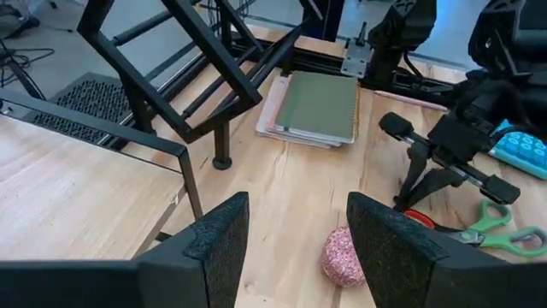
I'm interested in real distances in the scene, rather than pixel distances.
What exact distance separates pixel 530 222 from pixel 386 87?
12.88 inches

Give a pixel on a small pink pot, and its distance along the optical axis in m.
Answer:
(343, 256), 0.293 m

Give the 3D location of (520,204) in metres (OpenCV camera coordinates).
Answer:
(0.366, 0.072, 0.410)

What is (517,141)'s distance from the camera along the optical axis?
46.6cm

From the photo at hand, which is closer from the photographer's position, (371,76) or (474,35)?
(474,35)

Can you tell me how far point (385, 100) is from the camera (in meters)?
0.564

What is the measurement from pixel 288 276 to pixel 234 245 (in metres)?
0.260

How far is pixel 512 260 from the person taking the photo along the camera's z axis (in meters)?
0.349

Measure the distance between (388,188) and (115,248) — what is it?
36.0cm

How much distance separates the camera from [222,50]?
0.294m

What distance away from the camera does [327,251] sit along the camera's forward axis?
300 mm

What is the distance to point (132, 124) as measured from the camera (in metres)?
0.433

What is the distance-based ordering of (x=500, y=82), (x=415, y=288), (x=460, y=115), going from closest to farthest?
(x=415, y=288) < (x=500, y=82) < (x=460, y=115)

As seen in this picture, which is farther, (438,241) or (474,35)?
(474,35)

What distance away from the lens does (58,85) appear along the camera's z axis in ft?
5.495

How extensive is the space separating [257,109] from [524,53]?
0.375 m

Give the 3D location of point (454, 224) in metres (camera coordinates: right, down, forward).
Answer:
(0.246, 0.094, 0.378)

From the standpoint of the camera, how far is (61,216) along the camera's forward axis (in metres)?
0.190
